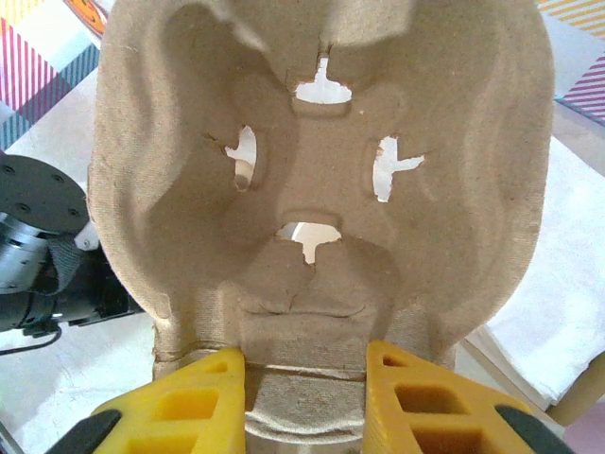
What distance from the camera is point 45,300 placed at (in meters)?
0.25

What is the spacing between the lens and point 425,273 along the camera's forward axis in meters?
0.10

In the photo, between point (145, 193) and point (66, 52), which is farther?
point (66, 52)

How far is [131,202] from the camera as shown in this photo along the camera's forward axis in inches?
3.49

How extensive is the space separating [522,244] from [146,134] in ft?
0.30

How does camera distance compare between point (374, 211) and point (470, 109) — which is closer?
point (470, 109)

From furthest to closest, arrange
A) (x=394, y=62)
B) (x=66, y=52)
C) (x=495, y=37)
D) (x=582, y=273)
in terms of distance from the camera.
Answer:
(x=66, y=52)
(x=582, y=273)
(x=394, y=62)
(x=495, y=37)

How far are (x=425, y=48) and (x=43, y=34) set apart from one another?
0.63 m

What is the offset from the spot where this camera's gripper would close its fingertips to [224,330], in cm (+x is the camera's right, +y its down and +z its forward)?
(-2.1, -0.9, 0.4)

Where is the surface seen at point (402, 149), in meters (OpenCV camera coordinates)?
(0.033, -0.025, 0.118)

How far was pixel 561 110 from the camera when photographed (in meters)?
0.48

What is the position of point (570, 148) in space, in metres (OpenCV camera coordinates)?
(0.334, -0.098, 0.451)

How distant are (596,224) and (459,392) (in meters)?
0.40

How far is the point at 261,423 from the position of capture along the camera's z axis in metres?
0.09

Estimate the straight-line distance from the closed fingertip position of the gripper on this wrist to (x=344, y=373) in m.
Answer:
0.01

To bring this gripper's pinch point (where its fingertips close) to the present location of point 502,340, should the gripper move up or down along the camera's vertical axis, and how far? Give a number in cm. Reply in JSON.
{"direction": "down", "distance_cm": 7.1}

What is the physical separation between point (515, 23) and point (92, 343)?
48.8 centimetres

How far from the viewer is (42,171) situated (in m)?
0.22

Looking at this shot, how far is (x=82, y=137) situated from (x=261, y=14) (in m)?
0.52

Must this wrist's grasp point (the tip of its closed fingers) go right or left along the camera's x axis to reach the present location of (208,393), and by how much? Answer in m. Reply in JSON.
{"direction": "left", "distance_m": 0.019}

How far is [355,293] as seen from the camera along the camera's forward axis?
0.10 meters

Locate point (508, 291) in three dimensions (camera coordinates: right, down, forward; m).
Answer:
(0.050, 0.015, 0.089)

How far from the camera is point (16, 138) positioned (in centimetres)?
58.6

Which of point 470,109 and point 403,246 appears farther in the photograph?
point 403,246

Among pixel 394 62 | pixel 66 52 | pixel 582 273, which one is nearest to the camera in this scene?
pixel 394 62

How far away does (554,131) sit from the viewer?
462 millimetres

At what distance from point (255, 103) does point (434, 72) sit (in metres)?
0.06
